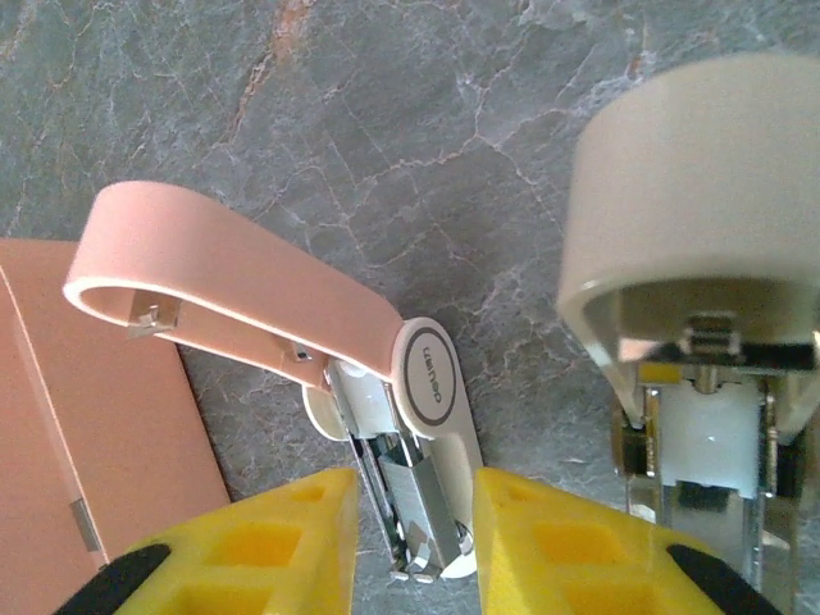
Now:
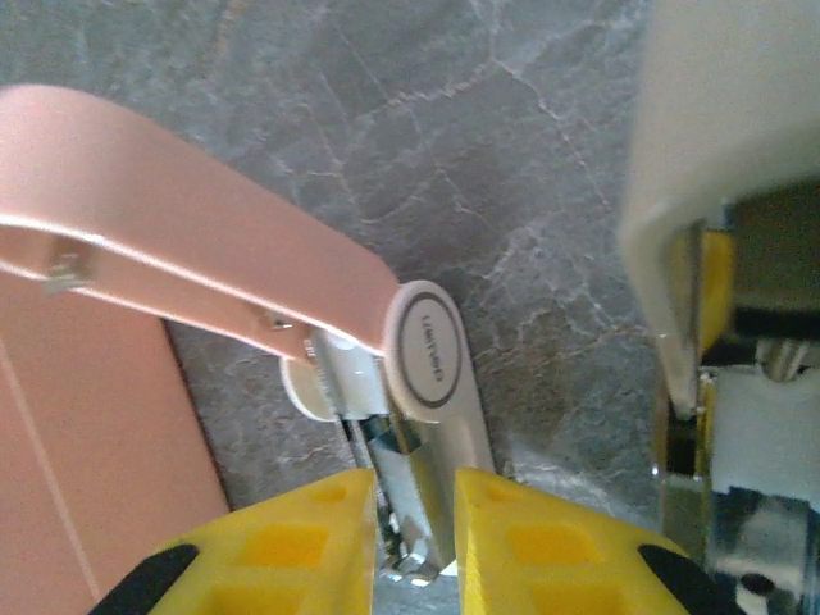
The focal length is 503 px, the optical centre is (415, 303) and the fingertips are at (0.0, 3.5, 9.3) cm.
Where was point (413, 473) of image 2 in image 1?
[417, 484]
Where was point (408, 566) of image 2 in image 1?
[413, 569]
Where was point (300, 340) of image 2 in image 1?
[320, 370]
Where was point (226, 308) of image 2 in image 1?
[261, 344]
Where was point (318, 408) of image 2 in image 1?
[333, 429]
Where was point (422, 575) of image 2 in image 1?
[426, 575]
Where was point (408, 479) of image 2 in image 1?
[412, 489]
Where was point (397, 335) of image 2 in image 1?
[403, 363]
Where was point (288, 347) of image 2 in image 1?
[310, 377]
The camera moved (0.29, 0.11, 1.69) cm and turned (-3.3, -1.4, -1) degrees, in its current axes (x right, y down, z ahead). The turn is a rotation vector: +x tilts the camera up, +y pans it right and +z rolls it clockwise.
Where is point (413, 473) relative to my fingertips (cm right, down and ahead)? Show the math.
Match in image 1: (417, 484)
Lens distortion: small
Corrected for the turn = (417, 484) rotated by (3.3, 1.4, 1) degrees = (426, 452)
Shift in y = 452 - 473 = -21 px
Pixels from centre = 452 - 303 = 149 px
Depth = (focal length * move down - pixels from centre * move ahead) / shift = (503 * 0.11 - 149 * 1.69) / (-21) = (55.33 - 251.81) / (-21) = -196.48 / (-21) = 9.4 cm
Right of the camera = (x - centre x) * depth / focal length = (413 - 415) * 9.4 / 503 = 0.0 cm
Down from the camera = (y - centre y) * depth / focal length = (473 - 303) * 9.4 / 503 = 3.2 cm
Offset = (right, down, depth) - fingertips = (0.0, 3.2, 9.4) - (0.0, 3.5, 9.3) = (0.0, -0.3, 0.1) cm
Would the fingertips close on that exact spot? yes
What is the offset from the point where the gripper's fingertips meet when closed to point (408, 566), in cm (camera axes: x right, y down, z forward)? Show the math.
Match in image 1: (413, 569)
Lens distortion: small
Corrected for the turn = (413, 569) rotated by (3.3, 1.4, 1) degrees = (421, 533)
Shift in y = 533 - 566 = -33 px
Pixels from centre = 533 - 303 = 230 px
Depth = (focal length * move down - pixels from centre * move ahead) / shift = (503 * 0.11 - 230 * 1.69) / (-33) = (55.33 - 388.7) / (-33) = -333.37 / (-33) = 10.1 cm
Right of the camera = (x - centre x) * depth / focal length = (408 - 415) * 10.1 / 503 = -0.1 cm
Down from the camera = (y - centre y) * depth / focal length = (566 - 303) * 10.1 / 503 = 5.3 cm
Offset = (right, down, depth) - fingertips = (-0.1, 5.3, 10.1) - (0.0, 3.5, 9.3) = (-0.1, 1.8, 0.8) cm
Would the fingertips close on that exact spot? no
